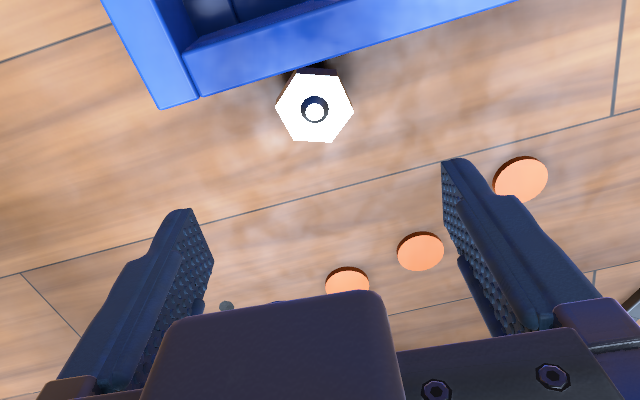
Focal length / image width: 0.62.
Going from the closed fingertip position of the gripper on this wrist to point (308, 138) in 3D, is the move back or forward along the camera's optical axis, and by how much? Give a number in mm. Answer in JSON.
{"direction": "forward", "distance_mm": 74}

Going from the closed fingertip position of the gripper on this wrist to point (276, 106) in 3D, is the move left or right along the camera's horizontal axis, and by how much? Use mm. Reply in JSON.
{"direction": "left", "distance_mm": 24}

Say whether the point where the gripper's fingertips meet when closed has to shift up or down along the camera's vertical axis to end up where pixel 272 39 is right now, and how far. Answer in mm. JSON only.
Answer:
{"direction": "up", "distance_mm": 76}

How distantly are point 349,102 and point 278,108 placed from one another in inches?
1.55

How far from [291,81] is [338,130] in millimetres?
38

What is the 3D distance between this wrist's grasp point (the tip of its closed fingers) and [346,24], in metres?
0.084

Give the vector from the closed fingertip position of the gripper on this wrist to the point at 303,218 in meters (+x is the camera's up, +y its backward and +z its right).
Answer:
(-0.008, -0.138, -0.012)

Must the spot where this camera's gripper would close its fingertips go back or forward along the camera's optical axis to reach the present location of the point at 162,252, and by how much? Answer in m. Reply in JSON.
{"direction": "back", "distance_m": 0.027}

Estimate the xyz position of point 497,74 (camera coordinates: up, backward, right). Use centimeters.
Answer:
(7.6, -24.3, 10.7)

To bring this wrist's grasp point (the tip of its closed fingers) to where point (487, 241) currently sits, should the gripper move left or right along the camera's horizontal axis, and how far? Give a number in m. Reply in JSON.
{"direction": "right", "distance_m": 0.044}

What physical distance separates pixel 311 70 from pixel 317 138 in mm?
38

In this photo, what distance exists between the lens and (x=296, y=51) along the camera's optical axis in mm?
180

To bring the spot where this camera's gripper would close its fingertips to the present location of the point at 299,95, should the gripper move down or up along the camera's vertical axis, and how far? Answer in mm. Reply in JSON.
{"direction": "up", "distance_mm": 62}

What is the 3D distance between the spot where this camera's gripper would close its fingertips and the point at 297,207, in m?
0.134

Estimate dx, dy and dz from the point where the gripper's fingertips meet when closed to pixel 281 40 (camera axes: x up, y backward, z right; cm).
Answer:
(7.6, -1.9, -1.7)

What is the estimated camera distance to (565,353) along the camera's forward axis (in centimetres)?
6.4

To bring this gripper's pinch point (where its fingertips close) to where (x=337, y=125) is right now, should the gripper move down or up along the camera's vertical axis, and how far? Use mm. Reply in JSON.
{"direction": "up", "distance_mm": 48}

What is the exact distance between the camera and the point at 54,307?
1.111ft

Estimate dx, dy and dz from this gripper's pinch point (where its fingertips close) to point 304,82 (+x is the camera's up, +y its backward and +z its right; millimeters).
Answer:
(68, -56, -8)

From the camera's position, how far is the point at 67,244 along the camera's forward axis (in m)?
0.303
